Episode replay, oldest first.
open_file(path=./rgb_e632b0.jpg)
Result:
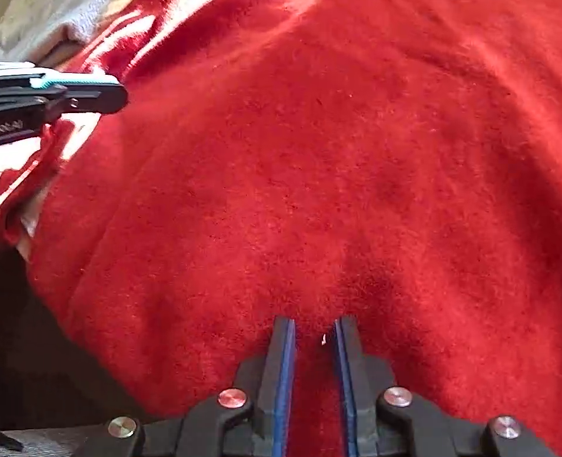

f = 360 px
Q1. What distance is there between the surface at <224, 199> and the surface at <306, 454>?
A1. 11.0 centimetres

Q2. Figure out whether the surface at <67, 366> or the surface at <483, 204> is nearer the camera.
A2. the surface at <483, 204>

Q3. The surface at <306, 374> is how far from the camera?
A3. 12.3 centimetres

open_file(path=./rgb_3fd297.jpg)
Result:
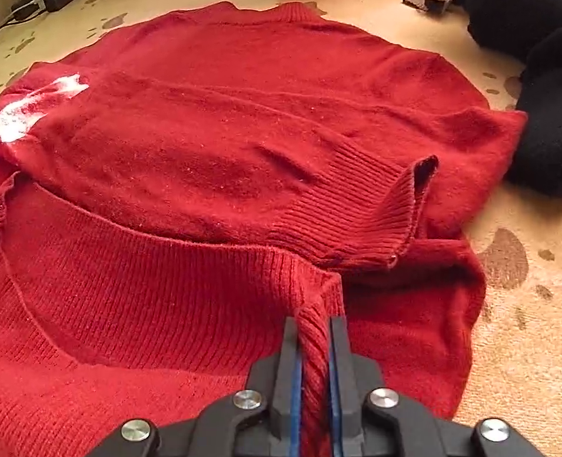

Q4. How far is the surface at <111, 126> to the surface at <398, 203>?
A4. 20.6 centimetres

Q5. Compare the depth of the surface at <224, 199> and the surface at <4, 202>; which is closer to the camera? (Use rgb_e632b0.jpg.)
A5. the surface at <224, 199>

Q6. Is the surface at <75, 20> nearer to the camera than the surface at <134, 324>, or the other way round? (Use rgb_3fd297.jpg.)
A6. the surface at <134, 324>

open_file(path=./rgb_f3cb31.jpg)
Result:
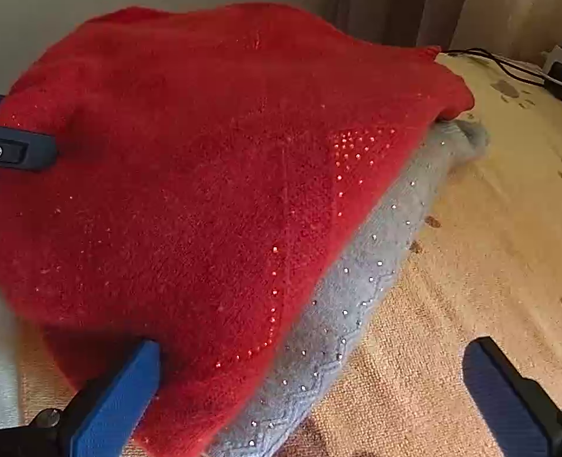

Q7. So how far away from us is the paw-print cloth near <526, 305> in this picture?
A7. 18.1 centimetres

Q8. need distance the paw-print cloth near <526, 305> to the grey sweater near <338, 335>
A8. 13.1 centimetres

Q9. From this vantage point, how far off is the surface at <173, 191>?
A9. 13.1 centimetres

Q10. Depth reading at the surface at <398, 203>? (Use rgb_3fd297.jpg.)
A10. 17.1 centimetres

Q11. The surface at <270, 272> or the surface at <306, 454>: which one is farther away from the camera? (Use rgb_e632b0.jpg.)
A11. the surface at <270, 272>

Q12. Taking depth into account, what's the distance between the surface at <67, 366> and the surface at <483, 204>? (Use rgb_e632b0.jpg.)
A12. 118.8 centimetres

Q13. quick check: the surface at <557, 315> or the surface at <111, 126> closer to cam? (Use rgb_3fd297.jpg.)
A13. the surface at <557, 315>

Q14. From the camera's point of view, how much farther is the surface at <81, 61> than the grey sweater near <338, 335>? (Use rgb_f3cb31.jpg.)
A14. 3.5 centimetres

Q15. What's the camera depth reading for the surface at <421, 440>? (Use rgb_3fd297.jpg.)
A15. 6.1 centimetres

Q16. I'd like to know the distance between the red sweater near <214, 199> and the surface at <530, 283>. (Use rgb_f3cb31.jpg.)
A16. 19.7 centimetres

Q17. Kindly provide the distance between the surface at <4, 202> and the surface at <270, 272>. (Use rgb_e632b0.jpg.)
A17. 19.9 centimetres

